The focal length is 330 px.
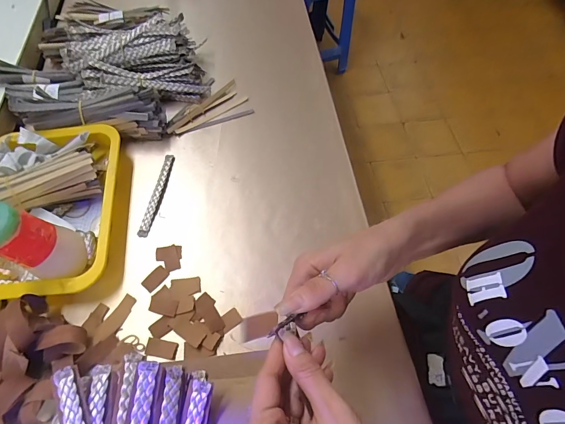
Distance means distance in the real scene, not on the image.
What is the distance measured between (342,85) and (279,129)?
1.180m

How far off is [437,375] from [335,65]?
1.528 metres

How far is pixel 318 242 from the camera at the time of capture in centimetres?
44.4

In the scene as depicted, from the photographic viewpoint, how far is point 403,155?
141.8cm

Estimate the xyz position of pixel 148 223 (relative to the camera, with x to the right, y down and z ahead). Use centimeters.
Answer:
(-18.7, 1.6, 44.3)

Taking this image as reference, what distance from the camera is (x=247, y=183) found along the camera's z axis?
48.4 centimetres

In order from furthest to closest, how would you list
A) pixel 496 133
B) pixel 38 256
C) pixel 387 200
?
pixel 496 133 → pixel 387 200 → pixel 38 256

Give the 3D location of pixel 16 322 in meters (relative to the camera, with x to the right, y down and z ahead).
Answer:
(-0.279, 0.115, 0.319)

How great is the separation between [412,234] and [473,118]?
4.737 ft

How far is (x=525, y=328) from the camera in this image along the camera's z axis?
0.727ft

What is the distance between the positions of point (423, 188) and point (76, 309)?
1286 mm

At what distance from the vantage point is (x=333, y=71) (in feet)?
5.405

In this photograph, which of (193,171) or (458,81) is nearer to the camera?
(193,171)

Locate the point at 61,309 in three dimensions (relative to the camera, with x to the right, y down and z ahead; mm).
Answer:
(-275, 121, 384)

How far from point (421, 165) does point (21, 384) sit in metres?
1.422

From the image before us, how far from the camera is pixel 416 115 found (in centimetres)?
149.7

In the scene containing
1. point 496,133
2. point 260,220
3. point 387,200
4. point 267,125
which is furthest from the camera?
point 496,133

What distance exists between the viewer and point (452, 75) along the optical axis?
1602mm

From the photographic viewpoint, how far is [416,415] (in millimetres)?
357

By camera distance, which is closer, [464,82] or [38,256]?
[38,256]

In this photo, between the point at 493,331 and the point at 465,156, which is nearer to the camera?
the point at 493,331

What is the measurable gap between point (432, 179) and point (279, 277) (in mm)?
1157

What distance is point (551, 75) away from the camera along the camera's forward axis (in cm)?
158.0
